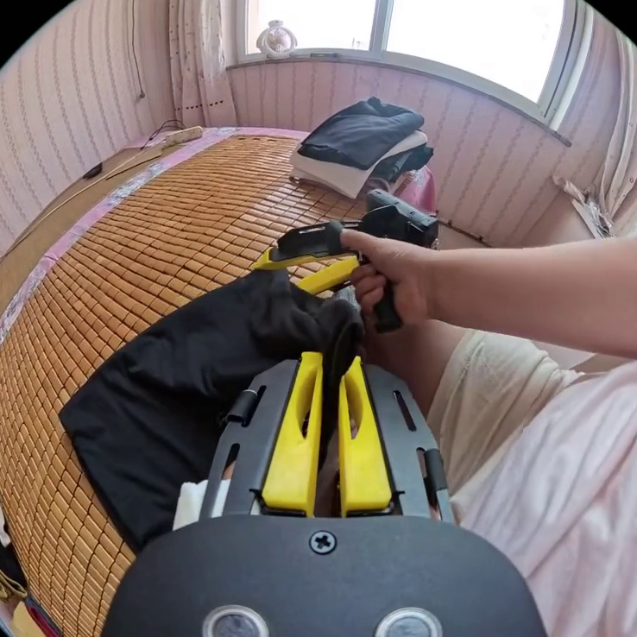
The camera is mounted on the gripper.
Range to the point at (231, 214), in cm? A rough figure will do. About 63 cm.
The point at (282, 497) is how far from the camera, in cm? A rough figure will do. About 5 cm.
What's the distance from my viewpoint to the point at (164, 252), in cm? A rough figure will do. About 54 cm.
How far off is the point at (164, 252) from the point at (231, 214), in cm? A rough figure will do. About 21 cm.
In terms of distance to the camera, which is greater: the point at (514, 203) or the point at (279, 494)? The point at (514, 203).
